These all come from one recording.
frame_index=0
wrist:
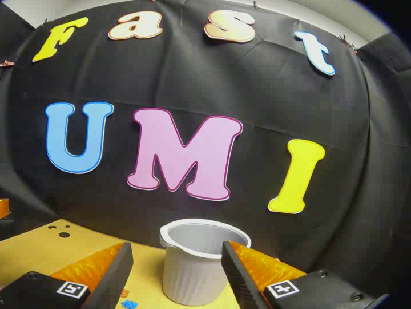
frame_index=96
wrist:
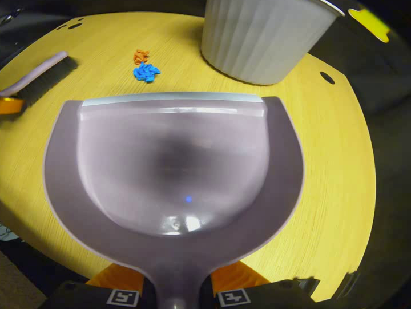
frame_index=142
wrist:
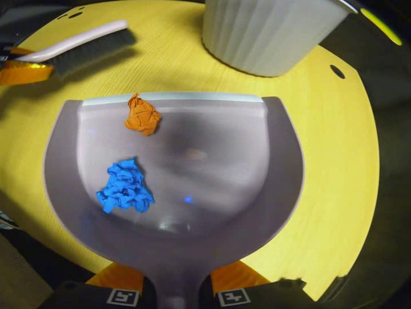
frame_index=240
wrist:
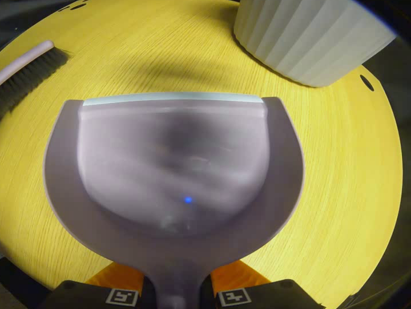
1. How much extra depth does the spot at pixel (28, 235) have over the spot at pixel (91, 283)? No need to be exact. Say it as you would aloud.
two inches
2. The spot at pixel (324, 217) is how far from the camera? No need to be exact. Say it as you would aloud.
seven inches
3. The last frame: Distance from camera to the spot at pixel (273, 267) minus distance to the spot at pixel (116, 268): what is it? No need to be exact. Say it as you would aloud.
three inches
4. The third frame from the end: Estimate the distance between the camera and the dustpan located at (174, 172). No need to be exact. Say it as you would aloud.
six inches
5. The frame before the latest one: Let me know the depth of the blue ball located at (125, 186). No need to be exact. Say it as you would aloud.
five inches
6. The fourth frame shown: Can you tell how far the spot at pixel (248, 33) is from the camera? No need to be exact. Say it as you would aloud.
eight inches
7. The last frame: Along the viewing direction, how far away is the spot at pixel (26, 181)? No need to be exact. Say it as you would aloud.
five inches
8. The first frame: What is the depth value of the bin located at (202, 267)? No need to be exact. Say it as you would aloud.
twelve inches
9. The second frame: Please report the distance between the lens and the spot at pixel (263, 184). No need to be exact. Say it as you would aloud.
six inches
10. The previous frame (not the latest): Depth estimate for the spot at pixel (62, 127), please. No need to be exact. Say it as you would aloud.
five inches
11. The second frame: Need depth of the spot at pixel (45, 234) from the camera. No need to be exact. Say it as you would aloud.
six inches
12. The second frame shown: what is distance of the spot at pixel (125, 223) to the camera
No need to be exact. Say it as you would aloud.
five inches
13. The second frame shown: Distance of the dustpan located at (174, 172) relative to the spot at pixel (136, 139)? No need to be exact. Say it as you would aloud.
two inches
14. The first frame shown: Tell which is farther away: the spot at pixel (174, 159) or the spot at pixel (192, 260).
the spot at pixel (174, 159)
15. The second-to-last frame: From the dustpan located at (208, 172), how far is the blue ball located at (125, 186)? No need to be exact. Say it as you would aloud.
three inches
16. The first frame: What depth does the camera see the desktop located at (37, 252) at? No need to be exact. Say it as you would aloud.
thirteen inches
